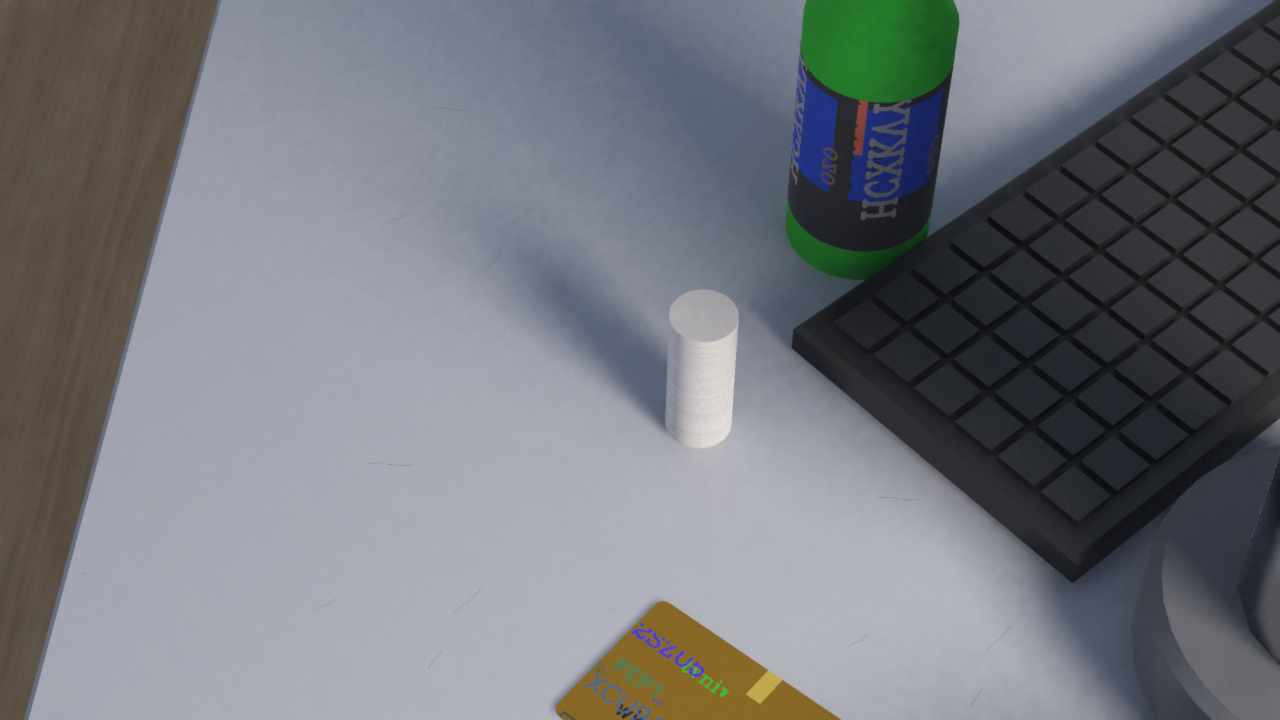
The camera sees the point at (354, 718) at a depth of 0.767 meters.
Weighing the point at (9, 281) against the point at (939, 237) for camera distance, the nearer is the point at (939, 237).
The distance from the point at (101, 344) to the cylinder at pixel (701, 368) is 1.121 meters.
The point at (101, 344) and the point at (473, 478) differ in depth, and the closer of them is the point at (473, 478).
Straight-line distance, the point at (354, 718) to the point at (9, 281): 1.194 meters.
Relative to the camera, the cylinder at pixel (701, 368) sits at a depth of 0.805 meters.
